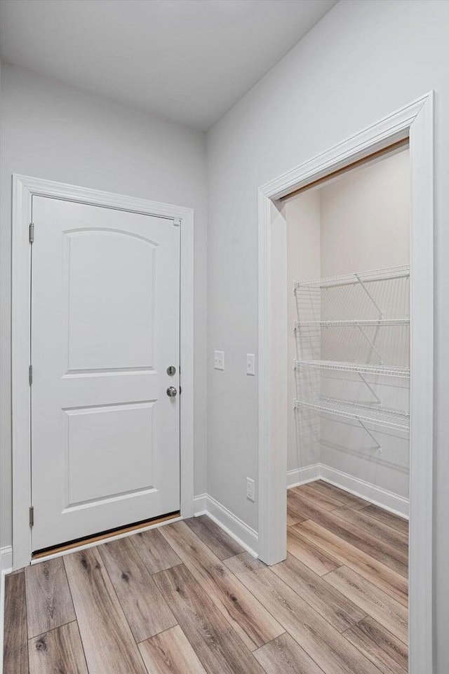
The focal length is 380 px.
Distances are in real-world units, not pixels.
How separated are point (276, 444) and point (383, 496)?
3.92 ft

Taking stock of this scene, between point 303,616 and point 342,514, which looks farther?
point 342,514

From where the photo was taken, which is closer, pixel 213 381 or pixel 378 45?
pixel 378 45

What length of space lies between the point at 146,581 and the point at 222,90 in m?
2.69

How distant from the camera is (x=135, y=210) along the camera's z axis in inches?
92.4

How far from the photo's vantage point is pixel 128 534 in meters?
2.31

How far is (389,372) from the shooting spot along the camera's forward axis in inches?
89.7

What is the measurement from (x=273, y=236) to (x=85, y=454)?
64.6 inches

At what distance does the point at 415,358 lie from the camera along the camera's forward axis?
4.16 ft

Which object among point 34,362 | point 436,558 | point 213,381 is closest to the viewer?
point 436,558

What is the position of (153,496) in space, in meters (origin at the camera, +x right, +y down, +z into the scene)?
(-0.45, 1.02, 2.44)

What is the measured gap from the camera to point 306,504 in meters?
2.75

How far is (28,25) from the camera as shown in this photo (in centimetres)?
173

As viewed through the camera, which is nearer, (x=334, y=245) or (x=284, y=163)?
(x=284, y=163)

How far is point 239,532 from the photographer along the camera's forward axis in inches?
89.2

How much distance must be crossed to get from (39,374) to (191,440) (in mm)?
1042

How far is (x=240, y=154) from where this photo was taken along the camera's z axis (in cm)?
227

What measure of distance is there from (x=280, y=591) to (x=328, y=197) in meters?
2.77

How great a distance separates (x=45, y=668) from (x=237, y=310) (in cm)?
182

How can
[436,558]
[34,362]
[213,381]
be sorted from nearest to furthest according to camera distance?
[436,558] → [34,362] → [213,381]

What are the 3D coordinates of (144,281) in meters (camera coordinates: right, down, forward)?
(-0.51, -0.35, 2.38)

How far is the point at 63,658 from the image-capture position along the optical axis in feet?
4.77

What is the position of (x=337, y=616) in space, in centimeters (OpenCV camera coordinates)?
(49, 122, 166)
